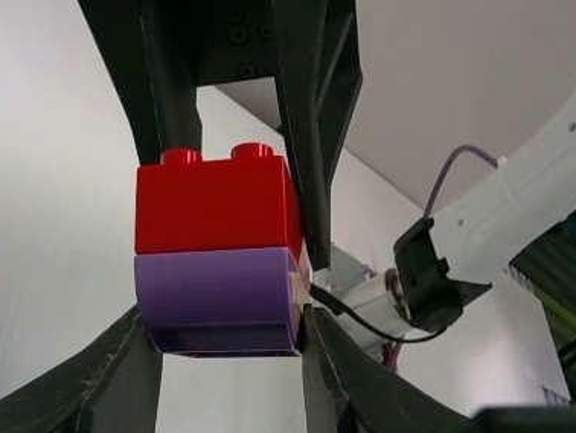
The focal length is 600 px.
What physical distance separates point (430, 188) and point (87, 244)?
0.579m

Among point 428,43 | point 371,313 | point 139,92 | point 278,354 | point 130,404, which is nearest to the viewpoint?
point 130,404

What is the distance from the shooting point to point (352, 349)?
0.360 feet

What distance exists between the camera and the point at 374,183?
0.865 m

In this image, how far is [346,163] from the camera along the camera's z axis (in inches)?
32.92

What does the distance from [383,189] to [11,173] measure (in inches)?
21.76

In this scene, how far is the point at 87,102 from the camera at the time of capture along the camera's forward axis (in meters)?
0.542

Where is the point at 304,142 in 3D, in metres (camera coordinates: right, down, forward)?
(0.004, -0.018, 0.152)

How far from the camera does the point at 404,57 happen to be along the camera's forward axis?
0.736m

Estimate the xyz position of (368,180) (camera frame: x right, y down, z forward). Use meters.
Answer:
(0.112, -0.050, 0.856)

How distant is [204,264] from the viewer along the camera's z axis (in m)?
0.118

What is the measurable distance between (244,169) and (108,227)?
38.9 centimetres

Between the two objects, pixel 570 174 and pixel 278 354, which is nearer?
pixel 278 354

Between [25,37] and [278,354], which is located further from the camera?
[25,37]

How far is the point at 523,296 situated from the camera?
108.7 centimetres

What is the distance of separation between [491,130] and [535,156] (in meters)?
0.383

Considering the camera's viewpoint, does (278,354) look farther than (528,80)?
No

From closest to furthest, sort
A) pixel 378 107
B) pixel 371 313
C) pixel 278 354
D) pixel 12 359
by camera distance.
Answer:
1. pixel 278 354
2. pixel 12 359
3. pixel 371 313
4. pixel 378 107

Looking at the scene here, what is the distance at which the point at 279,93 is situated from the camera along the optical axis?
5.98 inches

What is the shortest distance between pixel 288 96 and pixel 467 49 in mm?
638

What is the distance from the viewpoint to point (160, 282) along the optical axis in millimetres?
120

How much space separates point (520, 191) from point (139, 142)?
376mm

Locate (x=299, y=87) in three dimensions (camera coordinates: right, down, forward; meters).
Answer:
(0.003, -0.032, 0.150)
